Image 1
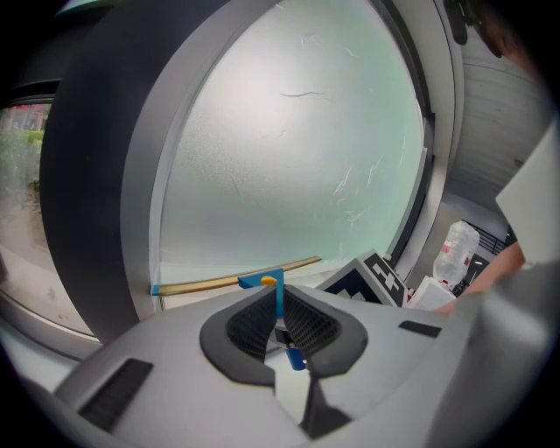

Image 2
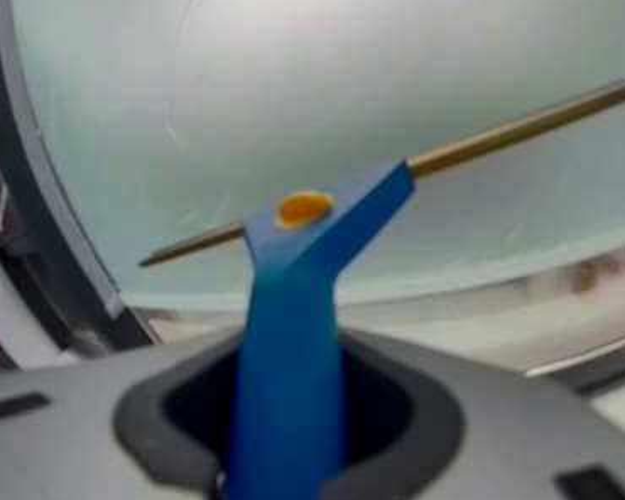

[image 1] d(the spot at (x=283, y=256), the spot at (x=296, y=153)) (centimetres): 22.3
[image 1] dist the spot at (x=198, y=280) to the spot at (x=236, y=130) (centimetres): 26.0
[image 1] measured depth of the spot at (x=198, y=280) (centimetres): 21.3
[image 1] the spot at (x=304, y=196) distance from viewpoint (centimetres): 26.5
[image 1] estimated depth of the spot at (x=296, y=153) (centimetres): 21.7
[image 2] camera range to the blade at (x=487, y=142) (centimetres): 10.6
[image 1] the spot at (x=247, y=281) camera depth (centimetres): 18.9
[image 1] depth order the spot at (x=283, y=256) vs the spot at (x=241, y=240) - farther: spot at (x=283, y=256)
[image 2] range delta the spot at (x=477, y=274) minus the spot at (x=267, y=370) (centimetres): 29.3
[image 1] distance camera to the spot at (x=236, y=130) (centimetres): 15.8
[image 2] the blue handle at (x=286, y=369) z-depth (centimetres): 8.2
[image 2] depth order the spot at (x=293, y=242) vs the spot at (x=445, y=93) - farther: spot at (x=445, y=93)
